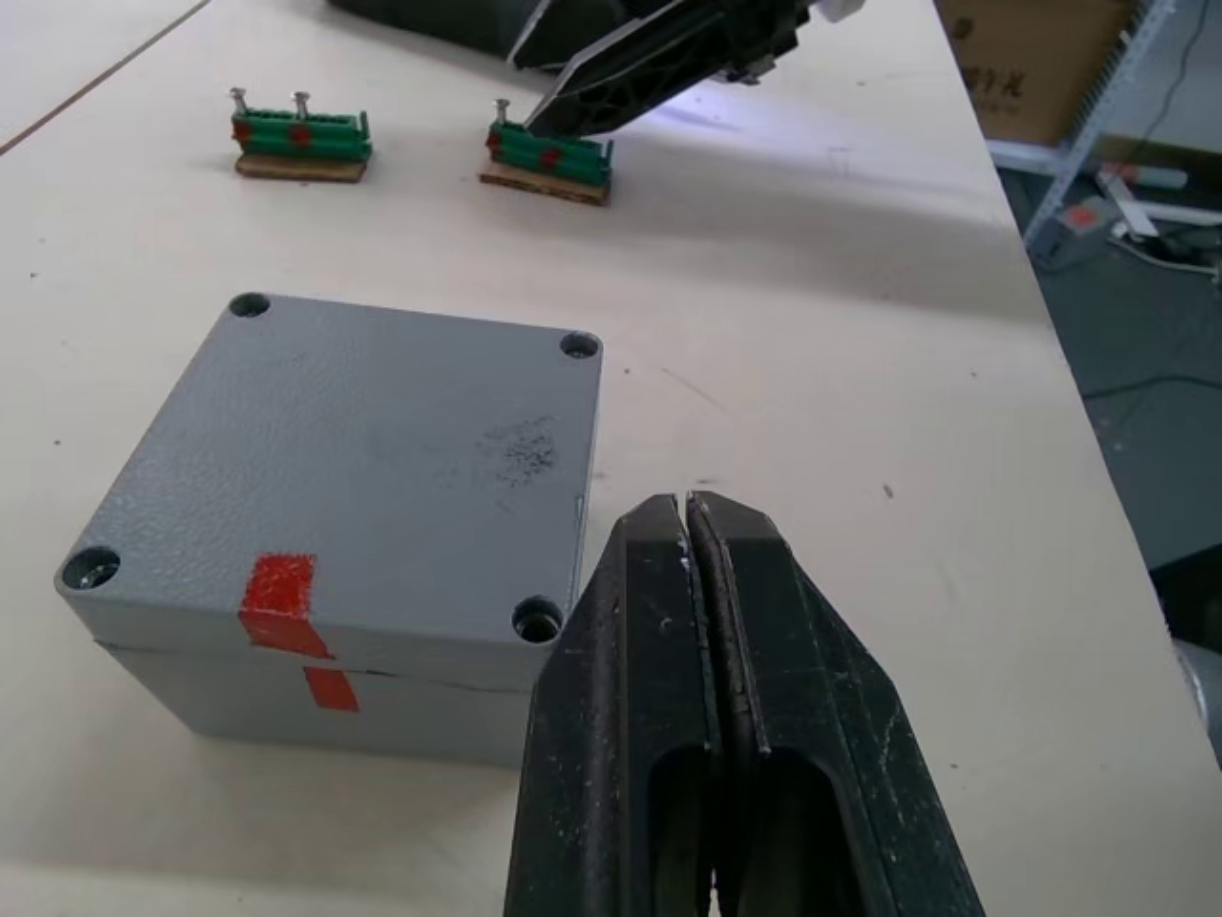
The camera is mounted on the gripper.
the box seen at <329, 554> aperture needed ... 75 millimetres
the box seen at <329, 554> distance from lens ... 115 millimetres
